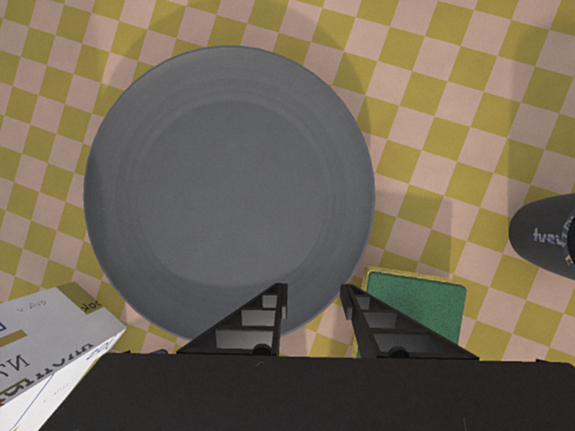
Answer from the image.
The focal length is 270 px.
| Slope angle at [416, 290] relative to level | 0° |
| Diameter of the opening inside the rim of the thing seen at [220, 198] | 22.0 cm |
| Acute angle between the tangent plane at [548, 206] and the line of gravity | 5° |
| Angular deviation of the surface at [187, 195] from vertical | 90° |
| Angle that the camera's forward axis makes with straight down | 6° |
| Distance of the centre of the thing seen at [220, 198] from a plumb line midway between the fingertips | 8.2 cm |
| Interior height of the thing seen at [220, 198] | 1.7 cm |
